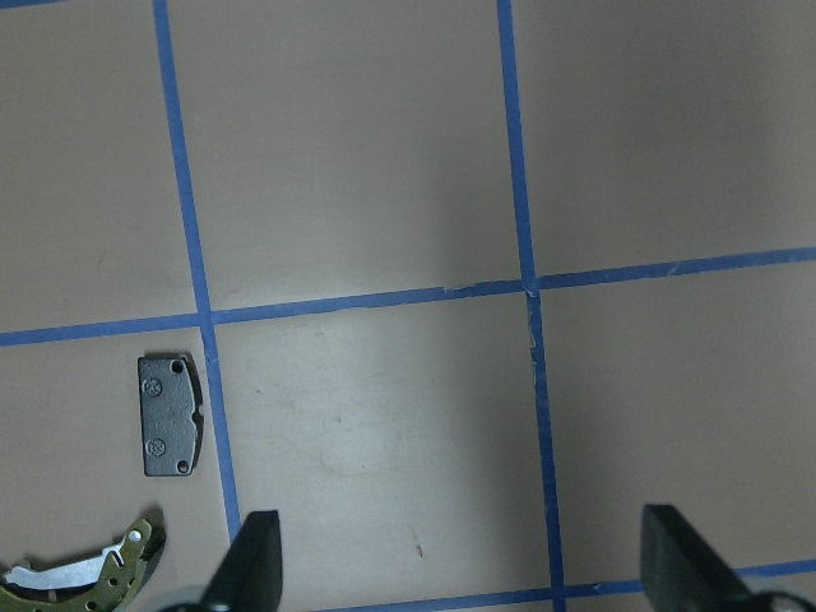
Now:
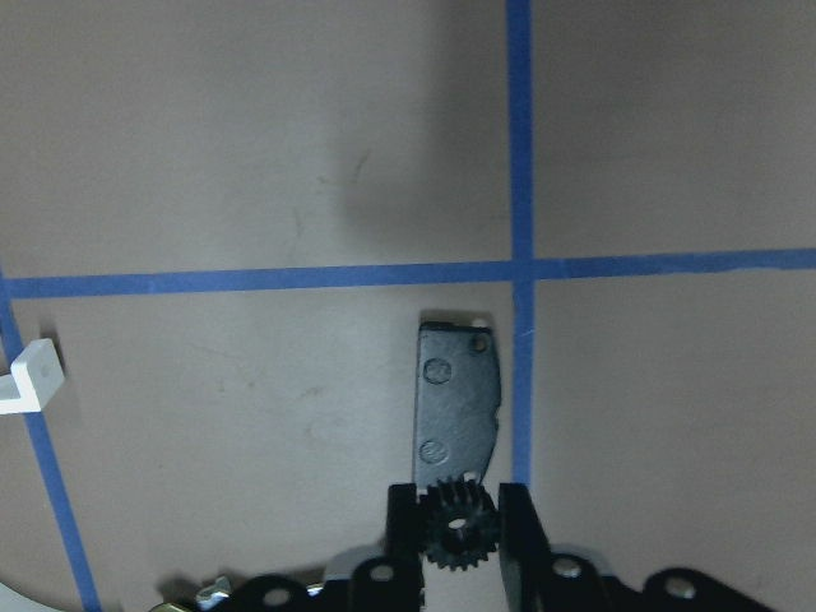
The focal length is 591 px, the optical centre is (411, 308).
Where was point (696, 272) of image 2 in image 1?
[315, 313]
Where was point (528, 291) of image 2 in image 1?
[211, 332]
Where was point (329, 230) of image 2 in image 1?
[83, 300]
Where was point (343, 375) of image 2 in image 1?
[99, 396]
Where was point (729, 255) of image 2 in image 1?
[334, 301]
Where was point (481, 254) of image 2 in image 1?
[177, 310]
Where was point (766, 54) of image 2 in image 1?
[325, 182]
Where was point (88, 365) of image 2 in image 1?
out of view
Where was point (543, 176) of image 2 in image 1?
[208, 260]
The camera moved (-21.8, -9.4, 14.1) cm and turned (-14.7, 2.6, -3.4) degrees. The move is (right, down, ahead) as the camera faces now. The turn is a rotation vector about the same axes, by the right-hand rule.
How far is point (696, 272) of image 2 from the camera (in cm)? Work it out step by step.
Same point in image 1: (315, 313)
Lens distortion: small
Without the rotation = (315, 313) rotated by (14.7, -2.6, 3.4) degrees = (288, 151)
Disparity in x = 288 - 696 = -408 px
Pixels from centre = 288 - 411 = -123 px
Depth = (focal length * move right - pixels from centre * move ahead) / disparity = (591 * (-21.8) - (-123) * 14.1) / (-408) = (-12883.8 - (-1734.3)) / (-408) = -11149.5 / (-408) = 27.3 cm
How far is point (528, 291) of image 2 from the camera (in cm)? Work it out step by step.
Same point in image 1: (211, 332)
Lens distortion: small
Without the rotation = (211, 332) rotated by (14.7, -2.6, 3.4) degrees = (178, 164)
Disparity in x = 178 - 528 = -350 px
Pixels from centre = 178 - 411 = -233 px
Depth = (focal length * move right - pixels from centre * move ahead) / disparity = (591 * (-21.8) - (-233) * 14.1) / (-350) = (-12883.8 - (-3285.3)) / (-350) = -9598.5 / (-350) = 27.4 cm
